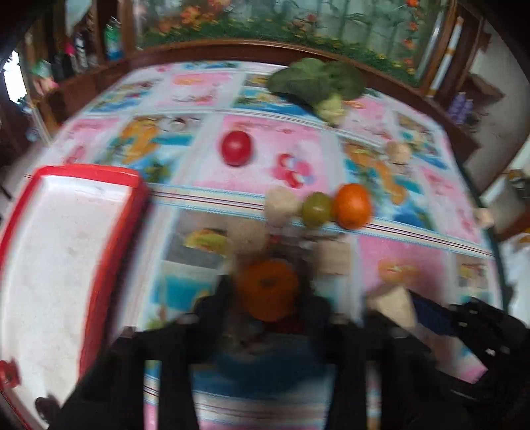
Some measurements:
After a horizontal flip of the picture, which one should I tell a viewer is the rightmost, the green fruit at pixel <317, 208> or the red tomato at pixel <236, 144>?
the red tomato
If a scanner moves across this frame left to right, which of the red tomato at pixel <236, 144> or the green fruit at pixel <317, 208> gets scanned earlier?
the red tomato
